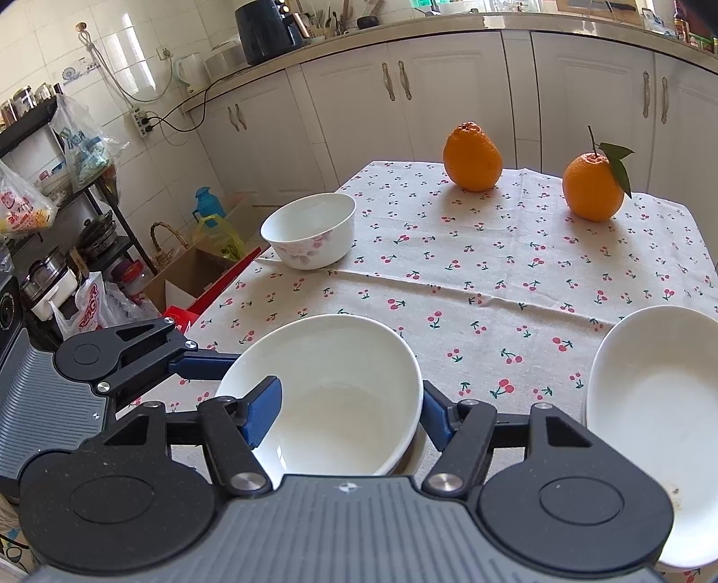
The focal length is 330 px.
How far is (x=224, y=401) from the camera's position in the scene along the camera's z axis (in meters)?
0.100

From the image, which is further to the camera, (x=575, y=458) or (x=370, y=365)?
(x=370, y=365)

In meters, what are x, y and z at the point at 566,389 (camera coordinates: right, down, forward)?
(0.155, 0.058, 0.196)

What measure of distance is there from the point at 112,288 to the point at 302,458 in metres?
1.138

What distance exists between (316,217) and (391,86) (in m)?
0.854

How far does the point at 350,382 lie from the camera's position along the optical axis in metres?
0.174

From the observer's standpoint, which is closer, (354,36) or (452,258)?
(452,258)

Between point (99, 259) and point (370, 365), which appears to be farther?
point (99, 259)

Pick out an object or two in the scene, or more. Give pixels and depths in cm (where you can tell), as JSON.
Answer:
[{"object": "white bowl", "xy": [327, 386], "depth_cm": 17.8}, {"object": "floral bowl", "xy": [309, 231]}]

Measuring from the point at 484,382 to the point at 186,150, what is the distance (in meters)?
1.890

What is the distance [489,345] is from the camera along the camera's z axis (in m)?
0.242

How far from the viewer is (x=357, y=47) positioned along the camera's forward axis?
34.38 inches

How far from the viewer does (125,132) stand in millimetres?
1235

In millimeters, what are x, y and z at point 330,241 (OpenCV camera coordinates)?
(-17, -66, 328)

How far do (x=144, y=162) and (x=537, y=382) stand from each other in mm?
1851

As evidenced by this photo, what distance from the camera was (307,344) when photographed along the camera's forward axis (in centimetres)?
18.2

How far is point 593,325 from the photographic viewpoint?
8.71 inches

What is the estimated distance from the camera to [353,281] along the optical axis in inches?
13.39
